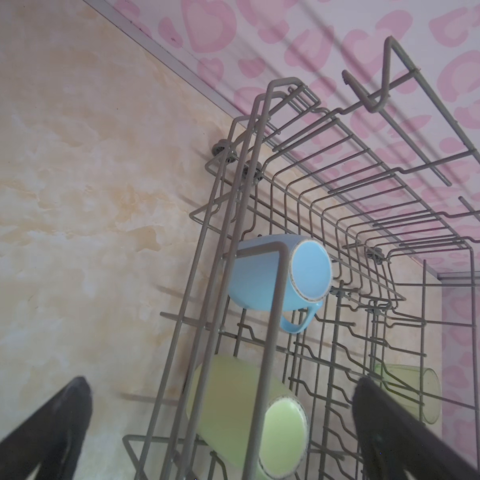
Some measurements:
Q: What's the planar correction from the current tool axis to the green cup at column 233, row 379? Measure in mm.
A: Right by 16 millimeters; down by 146 millimeters
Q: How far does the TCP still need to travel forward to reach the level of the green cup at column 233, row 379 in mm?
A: Around 118 millimeters
